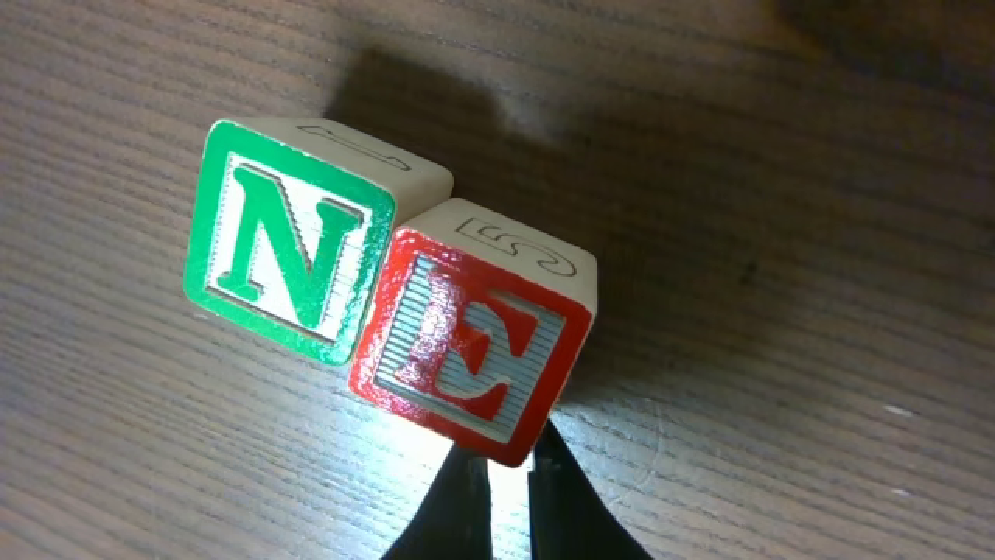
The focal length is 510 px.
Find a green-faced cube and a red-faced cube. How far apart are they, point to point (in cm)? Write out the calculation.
Green-faced cube: at (308, 187), depth ~ 7.0 cm
Red-faced cube: at (485, 302), depth ~ 7.0 cm
Difference across the image ~ 2.9 cm
Depth difference = 7.0 - 7.0 = 0.0 cm
Distance = sqrt(difference across the image**2 + depth difference**2) = sqrt(2.9**2 + 0.0**2) = 2.9 cm
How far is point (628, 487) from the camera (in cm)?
10.8
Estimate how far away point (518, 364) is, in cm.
7.1
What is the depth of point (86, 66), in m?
0.105
